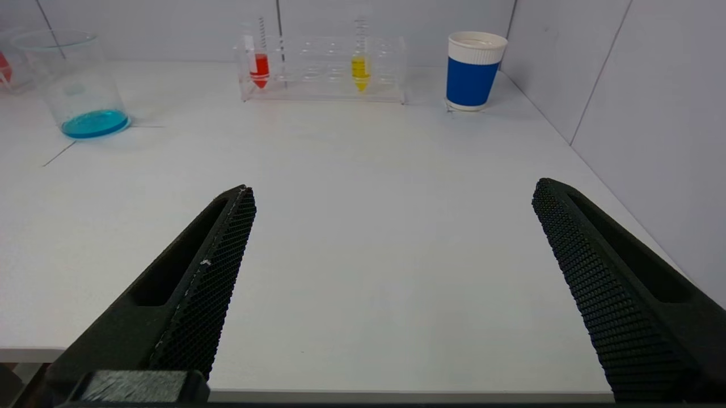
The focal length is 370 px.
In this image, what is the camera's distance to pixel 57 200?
0.34 m

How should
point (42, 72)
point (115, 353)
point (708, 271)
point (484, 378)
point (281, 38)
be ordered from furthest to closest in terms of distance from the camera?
point (281, 38) > point (42, 72) > point (708, 271) > point (484, 378) > point (115, 353)

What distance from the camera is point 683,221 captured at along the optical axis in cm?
29.6

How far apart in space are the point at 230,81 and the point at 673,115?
57.3 cm

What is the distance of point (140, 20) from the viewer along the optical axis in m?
0.63

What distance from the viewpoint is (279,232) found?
31.8 cm

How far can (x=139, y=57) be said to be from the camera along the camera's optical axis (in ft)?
2.20

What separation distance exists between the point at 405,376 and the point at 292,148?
0.29 m

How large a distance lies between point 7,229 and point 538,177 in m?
0.50

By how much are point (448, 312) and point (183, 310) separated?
0.691 feet

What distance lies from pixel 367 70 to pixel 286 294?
36.5 centimetres

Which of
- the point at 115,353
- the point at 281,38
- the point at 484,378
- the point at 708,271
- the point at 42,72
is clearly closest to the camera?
the point at 115,353

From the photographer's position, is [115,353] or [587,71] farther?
[587,71]

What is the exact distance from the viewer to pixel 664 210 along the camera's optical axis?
0.32 metres

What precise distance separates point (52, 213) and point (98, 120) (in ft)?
0.51

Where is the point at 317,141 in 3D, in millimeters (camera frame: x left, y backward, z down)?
(58, -443, -80)

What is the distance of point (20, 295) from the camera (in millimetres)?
258

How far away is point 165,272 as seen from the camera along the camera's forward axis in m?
0.09

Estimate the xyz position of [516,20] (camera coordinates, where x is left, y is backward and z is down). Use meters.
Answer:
(-0.252, -0.615, -0.316)

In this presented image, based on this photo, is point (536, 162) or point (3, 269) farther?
point (536, 162)

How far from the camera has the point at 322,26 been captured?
63.7 centimetres

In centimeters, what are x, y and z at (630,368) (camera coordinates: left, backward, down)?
(-5.7, -7.8, 3.4)

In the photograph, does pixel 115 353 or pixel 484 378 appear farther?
pixel 484 378
